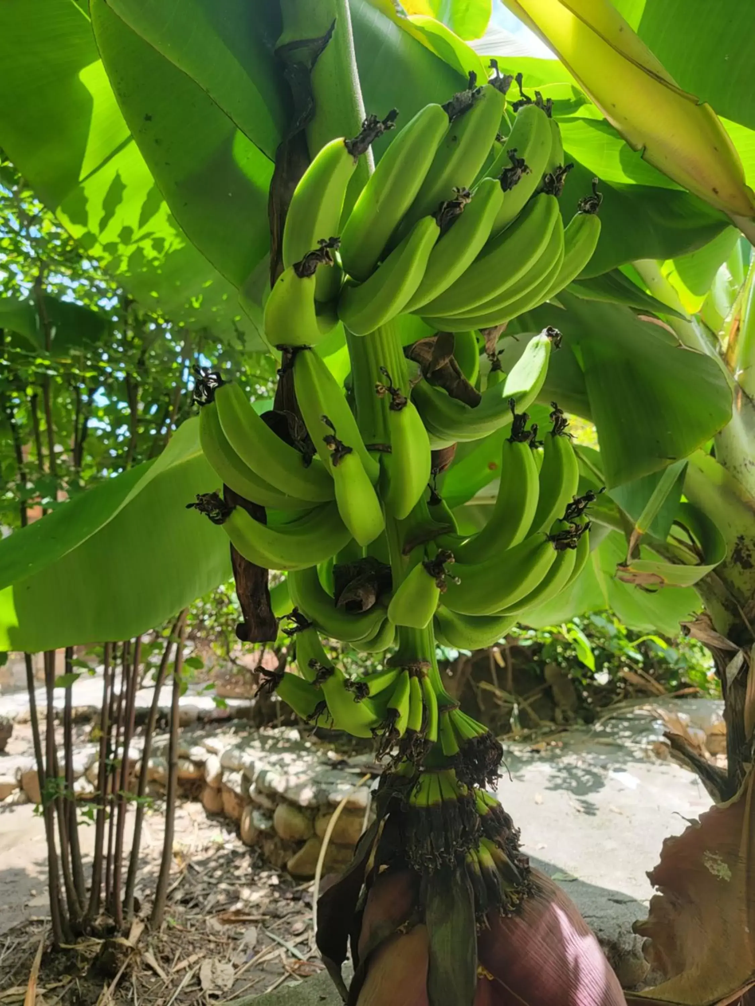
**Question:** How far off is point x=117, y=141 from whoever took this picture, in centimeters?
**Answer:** Around 105.2 centimeters.

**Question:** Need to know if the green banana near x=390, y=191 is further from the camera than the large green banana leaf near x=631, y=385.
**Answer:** Nope.

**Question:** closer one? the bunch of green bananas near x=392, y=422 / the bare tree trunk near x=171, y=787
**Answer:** The bunch of green bananas.

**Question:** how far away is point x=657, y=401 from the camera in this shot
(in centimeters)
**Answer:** Around 91.5 centimeters.

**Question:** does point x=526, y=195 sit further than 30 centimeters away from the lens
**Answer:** Yep.

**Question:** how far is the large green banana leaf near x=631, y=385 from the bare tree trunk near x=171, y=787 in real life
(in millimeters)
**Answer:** Around 1638 millimeters.

